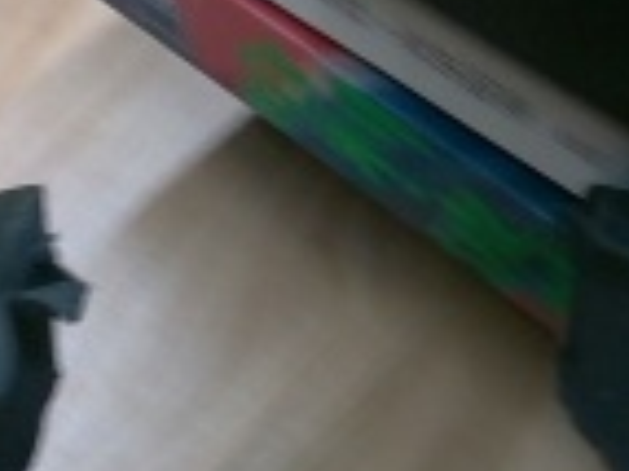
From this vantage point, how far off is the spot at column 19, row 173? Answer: About 15.7 cm
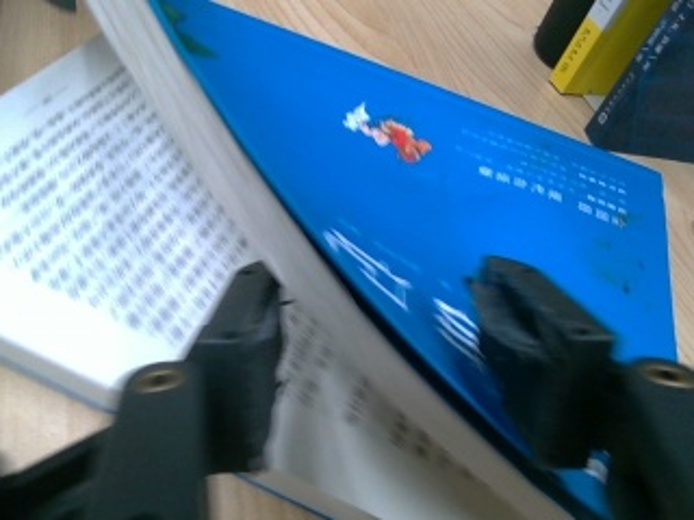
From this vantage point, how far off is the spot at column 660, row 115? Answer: About 23.1 cm
